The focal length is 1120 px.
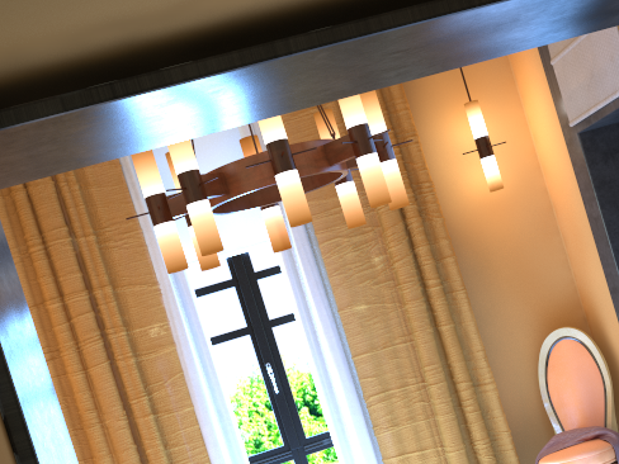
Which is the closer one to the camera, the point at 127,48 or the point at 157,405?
the point at 127,48

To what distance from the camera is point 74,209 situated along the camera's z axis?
20.8ft

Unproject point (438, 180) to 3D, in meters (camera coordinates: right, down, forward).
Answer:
(0.77, -0.31, 6.75)

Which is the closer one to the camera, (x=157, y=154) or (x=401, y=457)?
(x=401, y=457)

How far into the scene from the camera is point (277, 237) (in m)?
5.15

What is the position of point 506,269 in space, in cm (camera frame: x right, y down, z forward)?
(119, 22, 673)

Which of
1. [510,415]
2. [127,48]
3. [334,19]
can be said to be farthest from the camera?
[510,415]

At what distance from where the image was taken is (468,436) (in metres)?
6.45

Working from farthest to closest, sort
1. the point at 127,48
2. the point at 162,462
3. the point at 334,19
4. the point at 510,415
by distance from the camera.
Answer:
the point at 510,415, the point at 162,462, the point at 334,19, the point at 127,48

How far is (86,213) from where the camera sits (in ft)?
20.8

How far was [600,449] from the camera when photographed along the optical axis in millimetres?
5953

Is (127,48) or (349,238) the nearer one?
(127,48)

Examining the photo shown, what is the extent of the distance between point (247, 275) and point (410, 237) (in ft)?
3.35

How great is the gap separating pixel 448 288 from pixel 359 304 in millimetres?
534

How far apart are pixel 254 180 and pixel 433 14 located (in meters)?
2.09

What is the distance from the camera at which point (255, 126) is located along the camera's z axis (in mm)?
6587

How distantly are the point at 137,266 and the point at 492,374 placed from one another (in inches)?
85.2

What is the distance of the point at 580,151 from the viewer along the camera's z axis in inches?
238

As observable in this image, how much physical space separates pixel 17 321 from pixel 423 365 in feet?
13.5

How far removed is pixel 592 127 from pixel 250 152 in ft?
6.32

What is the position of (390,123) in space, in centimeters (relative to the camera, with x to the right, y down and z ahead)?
(47, -62, 656)

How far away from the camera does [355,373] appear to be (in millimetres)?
6505

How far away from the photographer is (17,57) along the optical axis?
2194 mm
